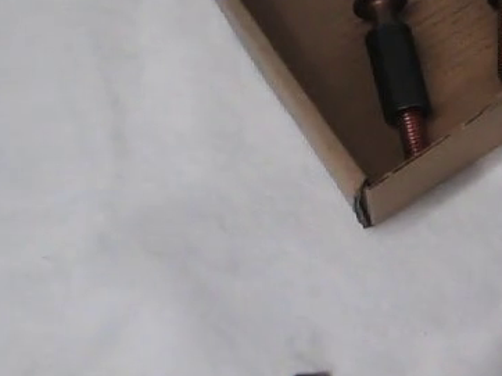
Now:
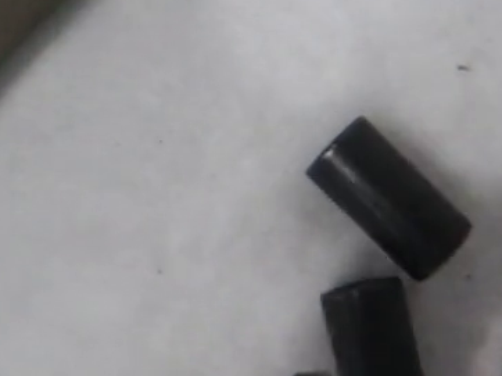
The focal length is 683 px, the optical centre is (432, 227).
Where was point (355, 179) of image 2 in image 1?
out of view
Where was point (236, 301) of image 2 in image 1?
out of view
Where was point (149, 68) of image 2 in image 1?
out of view
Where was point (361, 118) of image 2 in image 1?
out of view
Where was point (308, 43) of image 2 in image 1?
out of view
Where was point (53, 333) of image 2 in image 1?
out of view
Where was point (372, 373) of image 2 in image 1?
out of view
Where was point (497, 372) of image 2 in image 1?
out of view
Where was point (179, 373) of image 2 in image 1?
out of view
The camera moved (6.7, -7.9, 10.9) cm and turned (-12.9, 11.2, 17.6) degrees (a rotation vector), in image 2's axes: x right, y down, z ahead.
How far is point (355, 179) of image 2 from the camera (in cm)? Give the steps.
In image 1: out of view, so can't triangulate
Depth by eye ~ 15.0 cm
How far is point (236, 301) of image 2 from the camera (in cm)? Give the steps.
In image 1: out of view, so can't triangulate
Depth by eye ~ 16.1 cm
